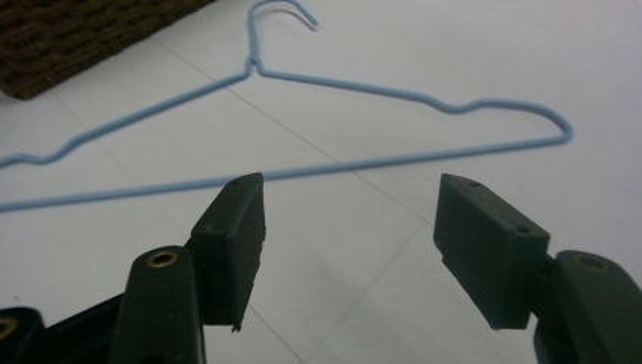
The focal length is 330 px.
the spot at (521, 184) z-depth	18.5 centimetres
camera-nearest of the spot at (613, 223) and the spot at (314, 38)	the spot at (613, 223)
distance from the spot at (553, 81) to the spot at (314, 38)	18.4 centimetres
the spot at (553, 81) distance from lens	23.2 centimetres
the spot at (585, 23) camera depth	26.9 centimetres
